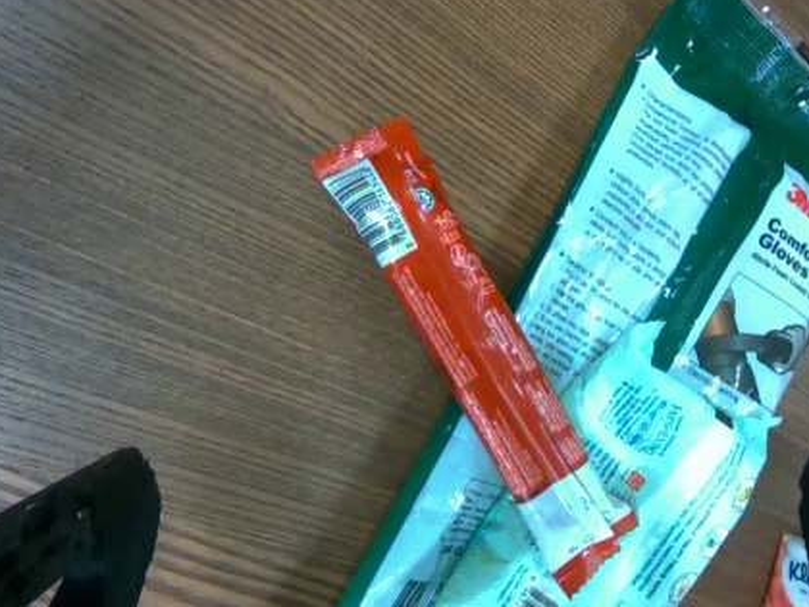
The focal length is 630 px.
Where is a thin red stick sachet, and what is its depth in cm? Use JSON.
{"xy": [376, 174], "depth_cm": 19.0}
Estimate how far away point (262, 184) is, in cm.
18.5
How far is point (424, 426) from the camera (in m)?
0.213
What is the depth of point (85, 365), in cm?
17.4
